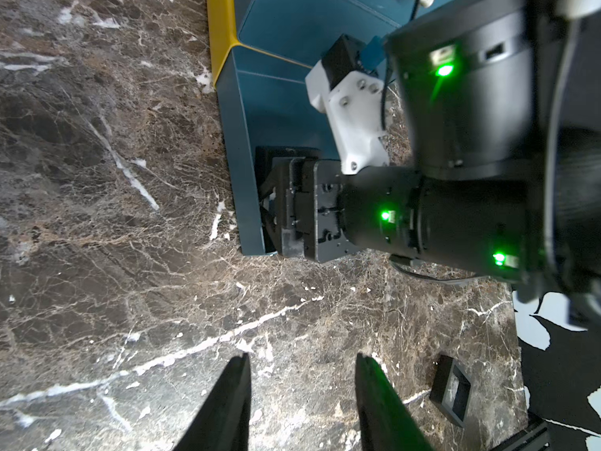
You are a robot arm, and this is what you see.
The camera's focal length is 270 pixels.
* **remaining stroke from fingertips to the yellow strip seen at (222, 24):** 233 mm
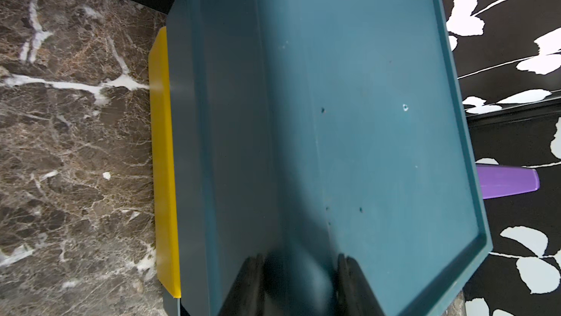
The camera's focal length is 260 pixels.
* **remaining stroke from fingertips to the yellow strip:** 148 mm
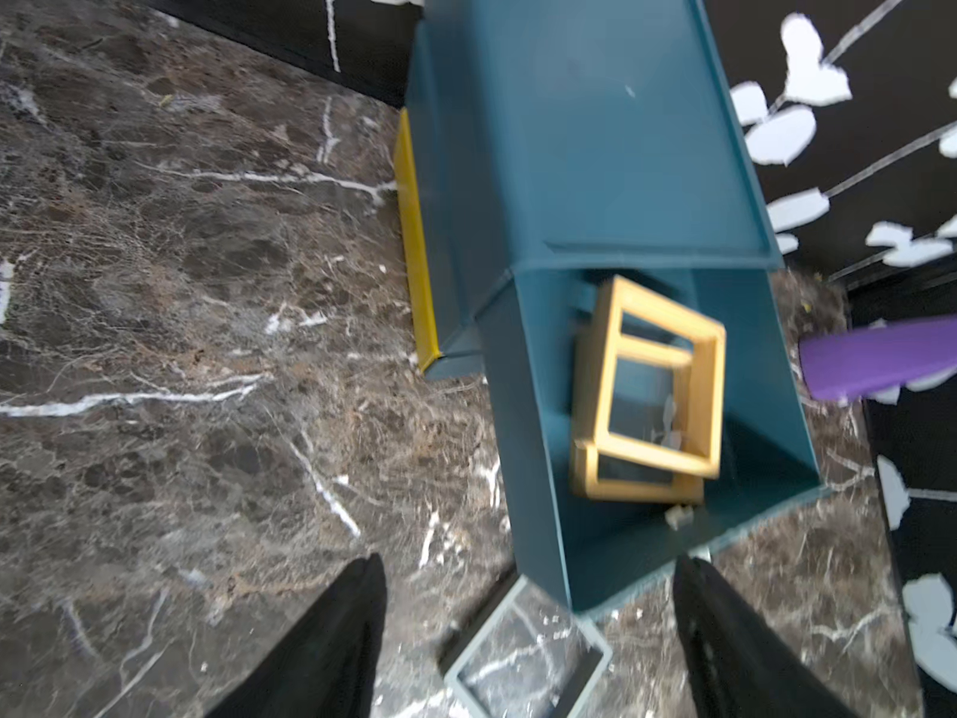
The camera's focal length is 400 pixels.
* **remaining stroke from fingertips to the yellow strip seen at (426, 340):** 221 mm
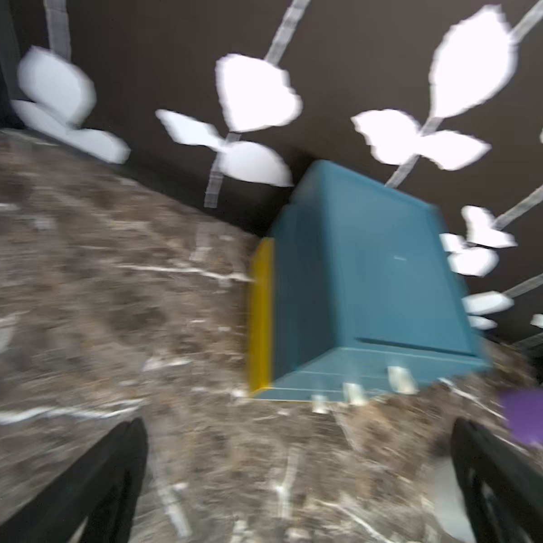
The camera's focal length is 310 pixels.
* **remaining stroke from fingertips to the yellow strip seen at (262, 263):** 356 mm
